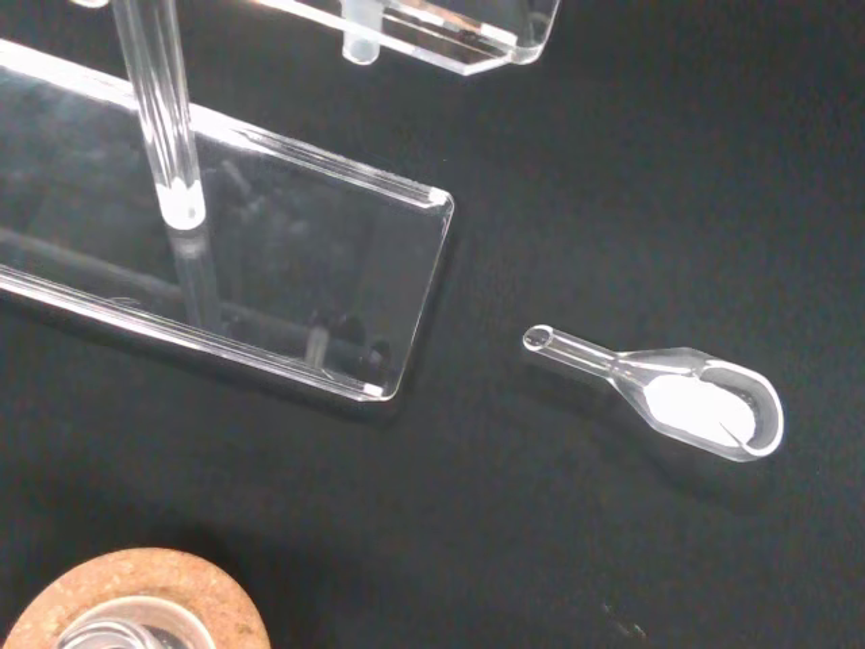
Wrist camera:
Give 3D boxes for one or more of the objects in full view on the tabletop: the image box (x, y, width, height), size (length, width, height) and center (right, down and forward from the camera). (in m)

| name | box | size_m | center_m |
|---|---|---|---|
| clear glass scoop | [523, 326, 261, 136] | [0.104, 0.032, 0.025] | [0.087, 0.023, 0.322] |

